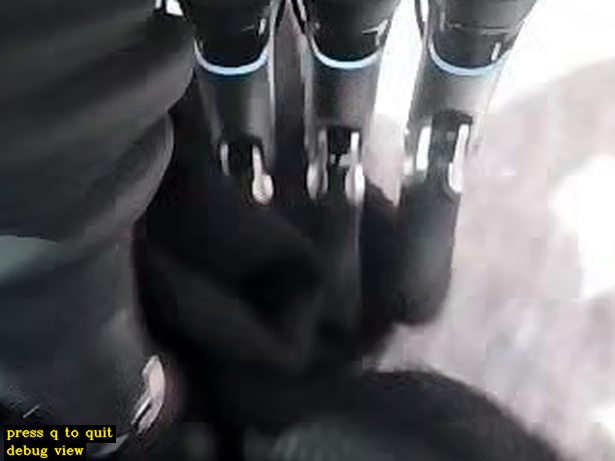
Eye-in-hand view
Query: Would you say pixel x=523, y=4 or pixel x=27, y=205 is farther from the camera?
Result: pixel x=523, y=4
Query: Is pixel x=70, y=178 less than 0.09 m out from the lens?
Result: Yes
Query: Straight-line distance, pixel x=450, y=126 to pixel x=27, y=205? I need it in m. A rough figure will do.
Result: 0.09
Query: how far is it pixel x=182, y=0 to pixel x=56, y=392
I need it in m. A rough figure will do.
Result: 0.07
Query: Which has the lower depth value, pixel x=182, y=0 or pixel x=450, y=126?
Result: pixel x=182, y=0
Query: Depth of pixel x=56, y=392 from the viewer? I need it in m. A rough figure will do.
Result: 0.09
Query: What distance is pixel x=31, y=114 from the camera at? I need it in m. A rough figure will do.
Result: 0.06
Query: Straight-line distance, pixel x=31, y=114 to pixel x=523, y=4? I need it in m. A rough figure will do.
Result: 0.09
